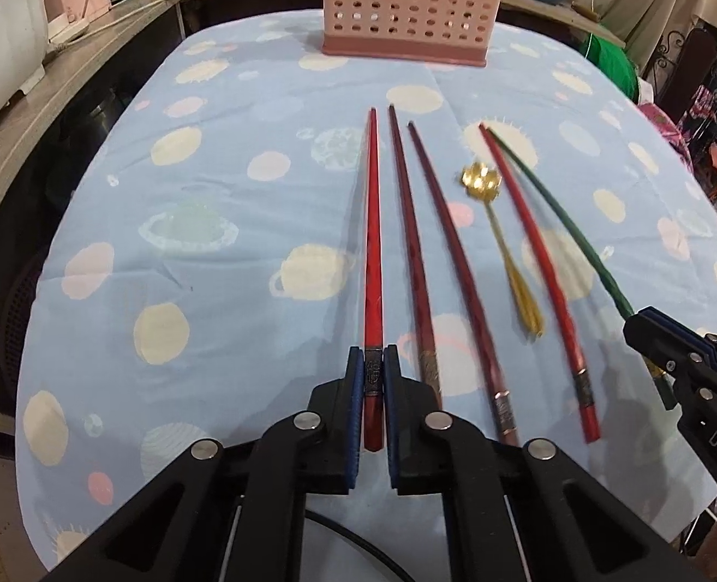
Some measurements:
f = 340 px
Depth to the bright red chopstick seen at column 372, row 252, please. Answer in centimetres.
About 17.6 cm

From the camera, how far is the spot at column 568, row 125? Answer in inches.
About 9.9 in

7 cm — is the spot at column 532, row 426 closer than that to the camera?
No

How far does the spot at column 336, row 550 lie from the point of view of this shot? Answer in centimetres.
About 11.3 cm

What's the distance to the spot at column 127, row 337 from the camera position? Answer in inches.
About 6.0 in

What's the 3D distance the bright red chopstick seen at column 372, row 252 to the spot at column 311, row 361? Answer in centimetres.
About 6.5 cm

